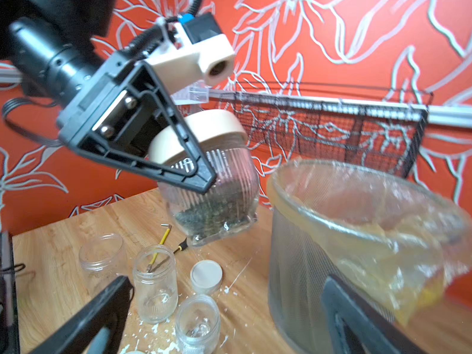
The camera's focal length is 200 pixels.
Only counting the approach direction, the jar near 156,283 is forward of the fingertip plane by 18.2 centimeters.
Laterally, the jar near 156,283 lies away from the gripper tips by 13.3 centimeters to the left.
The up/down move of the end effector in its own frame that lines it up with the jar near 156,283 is 25.1 centimeters down.
